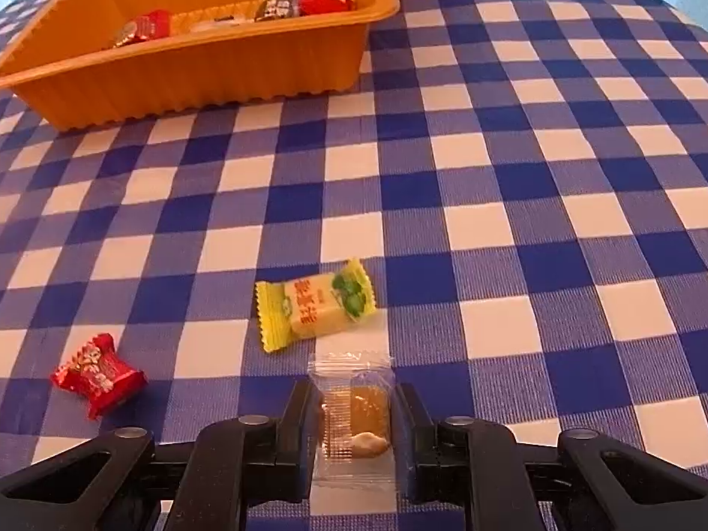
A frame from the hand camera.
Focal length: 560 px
Sweeping the yellow-green packet seen at (310, 306) away from the red candy seen at (94, 373) means moving it which way in the image, right or left? Return JSON. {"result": "right"}
Which half of the photo could be discarded by mistake without losing the red candy seen at (94, 373), left or right? Return JSON. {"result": "right"}
